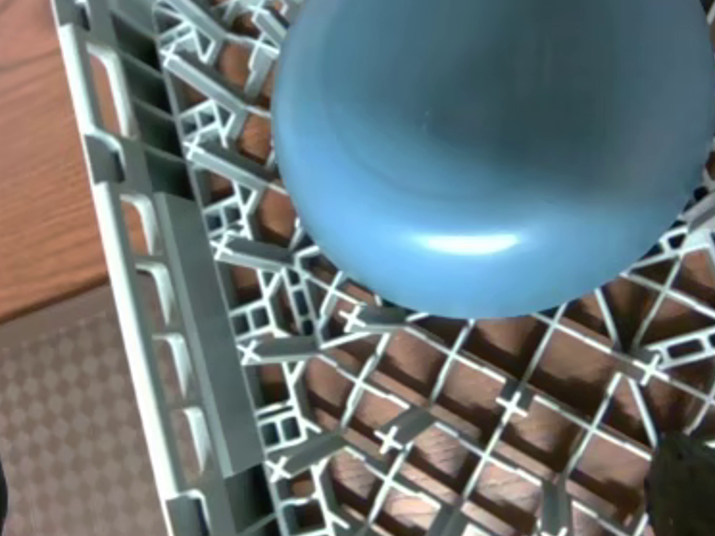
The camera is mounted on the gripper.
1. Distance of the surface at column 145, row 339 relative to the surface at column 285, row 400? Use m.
about 0.10 m
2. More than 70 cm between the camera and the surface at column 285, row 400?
no
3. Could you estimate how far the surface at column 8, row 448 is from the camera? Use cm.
about 43 cm
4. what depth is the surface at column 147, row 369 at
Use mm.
about 295 mm
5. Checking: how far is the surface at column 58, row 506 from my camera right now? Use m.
about 0.42 m
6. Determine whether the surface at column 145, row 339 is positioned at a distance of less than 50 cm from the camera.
yes
